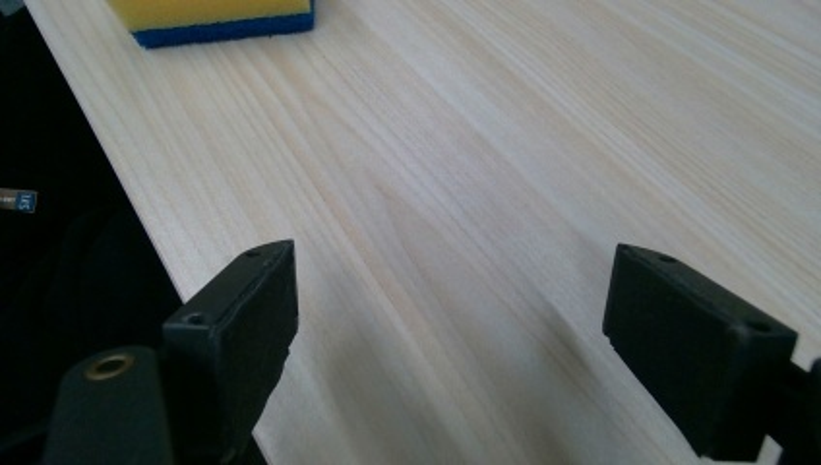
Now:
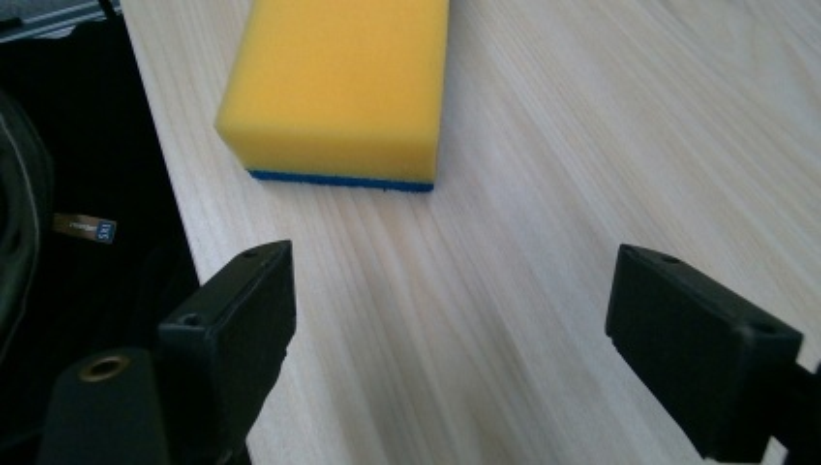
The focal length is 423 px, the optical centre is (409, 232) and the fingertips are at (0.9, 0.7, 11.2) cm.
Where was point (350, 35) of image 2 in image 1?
out of view
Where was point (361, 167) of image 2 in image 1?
[238, 6]
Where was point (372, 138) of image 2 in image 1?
out of view
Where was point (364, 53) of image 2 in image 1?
out of view
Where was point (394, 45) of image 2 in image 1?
out of view
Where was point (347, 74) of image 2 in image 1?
out of view
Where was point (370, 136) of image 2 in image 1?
out of view
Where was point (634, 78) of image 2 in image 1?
out of view
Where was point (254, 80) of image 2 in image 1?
out of view
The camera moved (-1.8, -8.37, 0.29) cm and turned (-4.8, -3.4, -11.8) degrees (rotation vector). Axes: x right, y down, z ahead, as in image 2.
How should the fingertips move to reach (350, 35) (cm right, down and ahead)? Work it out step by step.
Match in image 1: out of view, so can't triangulate
Depth by eye ~ 14.1 cm
Right of the camera = (x - centre x) * depth / focal length = (350 - 409) * 14.1 / 423 = -2.0 cm
Down from the camera = (y - centre y) * depth / focal length = (35 - 232) * 14.1 / 423 = -6.6 cm
From the fingertips = (right, down, depth) - fingertips = (-2.0, -6.6, 14.1) - (0.9, 0.7, 11.2) = (-2.9, -7.3, 2.9) cm
Is that point where the fingertips would close? no
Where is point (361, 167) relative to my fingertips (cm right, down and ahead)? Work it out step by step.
Match in image 1: (238, 6)
Lens distortion: small
With the camera's turn undone = (238, 6) rotated by (4.8, 3.4, 11.8) degrees = (313, -66)
Parallax in y = -66 - 167 = -233 px
Pixels from centre = -66 - 232 = -298 px
Depth = (focal length * move down - pixels from centre * move ahead) / parallax = (423 * (-8.37) - (-298) * 0.29) / (-233) = (-3540.51 - (-86.42)) / (-233) = -3454.09 / (-233) = 14.8 cm
Right of the camera = (x - centre x) * depth / focal length = (361 - 409) * 14.8 / 423 = -1.7 cm
Down from the camera = (y - centre y) * depth / focal length = (167 - 232) * 14.8 / 423 = -2.3 cm
From the fingertips = (right, down, depth) - fingertips = (-1.7, -2.3, 14.8) - (0.9, 0.7, 11.2) = (-2.6, -3.0, 3.6) cm
Is that point where the fingertips would close? no
